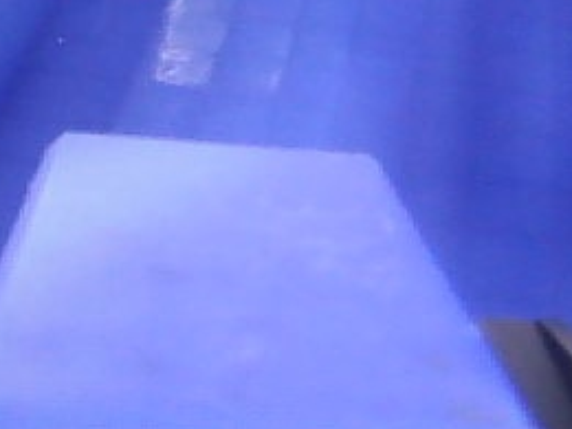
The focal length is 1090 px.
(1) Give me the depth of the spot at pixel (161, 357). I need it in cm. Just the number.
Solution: 7.9
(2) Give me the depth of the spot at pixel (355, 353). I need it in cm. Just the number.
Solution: 8.2
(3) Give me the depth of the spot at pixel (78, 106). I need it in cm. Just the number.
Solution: 49.4
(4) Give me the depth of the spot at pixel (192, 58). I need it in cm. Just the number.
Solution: 51.8
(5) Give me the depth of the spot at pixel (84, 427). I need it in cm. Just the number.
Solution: 7.0
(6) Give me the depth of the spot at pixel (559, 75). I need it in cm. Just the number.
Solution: 51.9
